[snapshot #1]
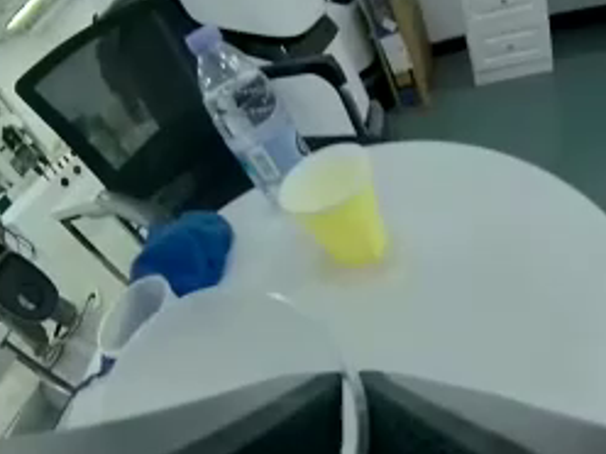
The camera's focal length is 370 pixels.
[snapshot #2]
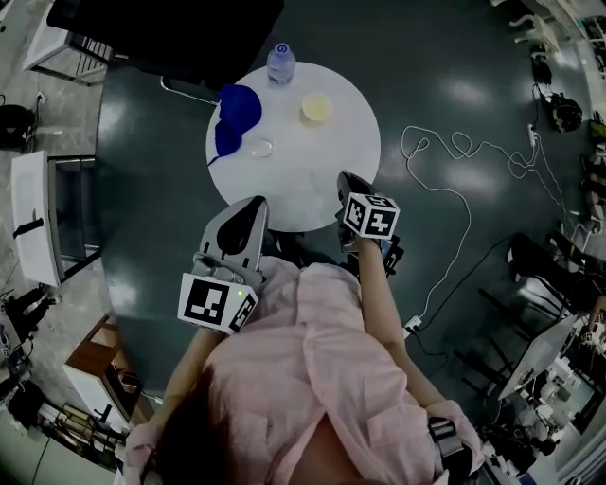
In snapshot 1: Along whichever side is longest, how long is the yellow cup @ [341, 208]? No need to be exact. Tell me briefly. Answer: Physically, the yellow cup @ [341, 208] is about 90 mm in length.
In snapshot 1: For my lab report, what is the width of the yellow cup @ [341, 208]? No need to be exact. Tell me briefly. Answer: Edge to edge, the yellow cup @ [341, 208] spans 59 mm.
